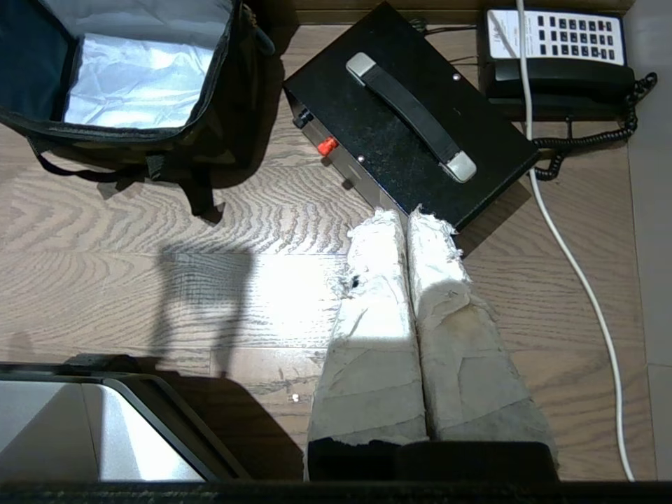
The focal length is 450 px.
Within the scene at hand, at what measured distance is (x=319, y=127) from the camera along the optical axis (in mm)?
560

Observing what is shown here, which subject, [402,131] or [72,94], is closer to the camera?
[402,131]

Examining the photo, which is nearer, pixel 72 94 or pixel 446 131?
pixel 446 131

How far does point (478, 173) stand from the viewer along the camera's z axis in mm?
508

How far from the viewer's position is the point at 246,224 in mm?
673

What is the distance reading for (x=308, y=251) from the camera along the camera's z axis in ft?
2.165

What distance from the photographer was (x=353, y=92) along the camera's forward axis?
54.1cm

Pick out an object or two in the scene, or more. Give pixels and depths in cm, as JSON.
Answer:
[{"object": "case", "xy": [405, 118], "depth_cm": 51.8}, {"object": "bag", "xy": [124, 143], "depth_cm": 54.0}]

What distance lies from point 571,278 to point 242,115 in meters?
0.513

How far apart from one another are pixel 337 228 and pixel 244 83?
231mm

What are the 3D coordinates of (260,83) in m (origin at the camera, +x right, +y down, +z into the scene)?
(-0.114, -0.258, 0.702)

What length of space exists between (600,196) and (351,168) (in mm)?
372

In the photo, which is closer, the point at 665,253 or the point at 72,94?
the point at 665,253

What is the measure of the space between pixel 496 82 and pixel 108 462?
2.015 ft

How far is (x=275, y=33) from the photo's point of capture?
71.5 cm

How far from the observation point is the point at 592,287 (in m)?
0.620

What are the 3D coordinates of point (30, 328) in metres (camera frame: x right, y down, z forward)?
(-0.436, 0.110, 0.673)

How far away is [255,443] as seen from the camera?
624mm
